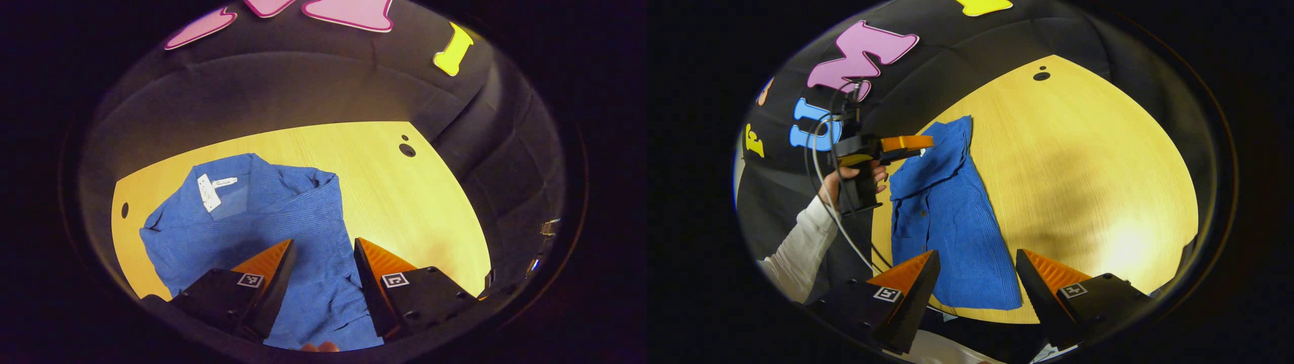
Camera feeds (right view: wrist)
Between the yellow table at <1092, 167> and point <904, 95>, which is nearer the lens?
yellow table at <1092, 167>

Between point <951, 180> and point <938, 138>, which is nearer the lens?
point <951, 180>

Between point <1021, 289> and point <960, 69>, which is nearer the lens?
point <1021, 289>

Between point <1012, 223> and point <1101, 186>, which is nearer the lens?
point <1101, 186>

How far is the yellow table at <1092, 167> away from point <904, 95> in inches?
23.8

